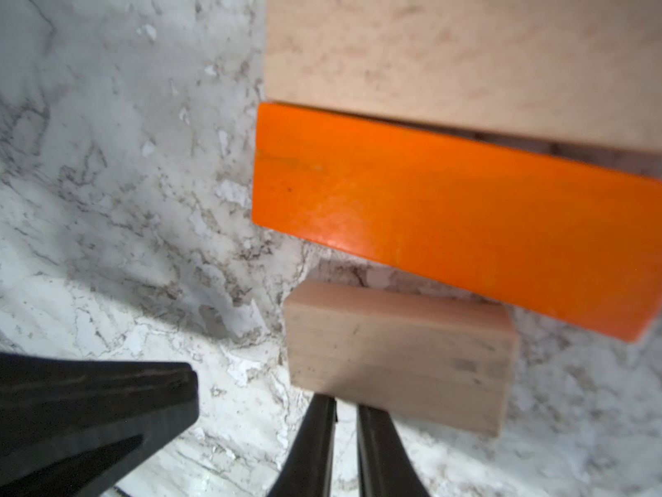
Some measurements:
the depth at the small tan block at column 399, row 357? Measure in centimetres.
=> 7.2
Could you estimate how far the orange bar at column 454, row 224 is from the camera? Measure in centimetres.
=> 5.7
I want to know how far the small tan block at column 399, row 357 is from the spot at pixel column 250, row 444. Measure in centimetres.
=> 9.6
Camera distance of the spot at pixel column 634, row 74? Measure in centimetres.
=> 4.2
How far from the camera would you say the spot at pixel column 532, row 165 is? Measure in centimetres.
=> 5.0
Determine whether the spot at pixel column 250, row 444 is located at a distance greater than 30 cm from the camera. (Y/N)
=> N
